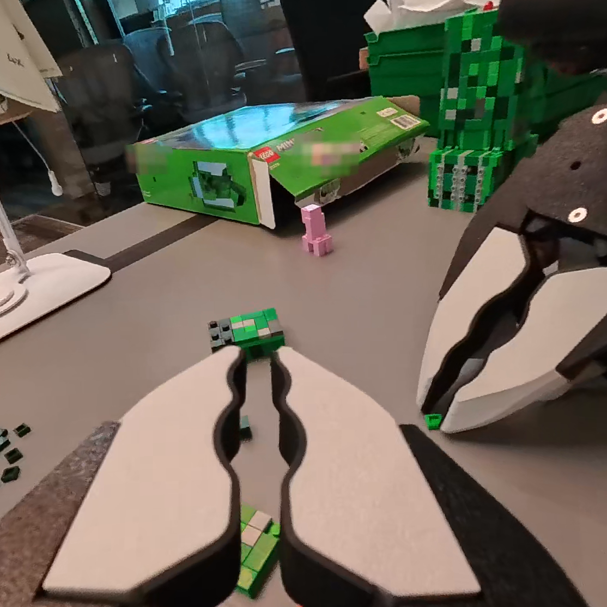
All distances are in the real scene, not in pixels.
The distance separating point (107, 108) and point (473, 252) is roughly 3.475 m.
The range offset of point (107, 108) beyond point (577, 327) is 2.954 m.
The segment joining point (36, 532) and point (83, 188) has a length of 4.040 m.
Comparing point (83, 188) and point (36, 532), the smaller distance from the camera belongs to point (36, 532).
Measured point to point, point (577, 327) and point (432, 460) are 0.128 m apart.
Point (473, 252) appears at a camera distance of 0.230 m.
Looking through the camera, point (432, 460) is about 0.085 m away.
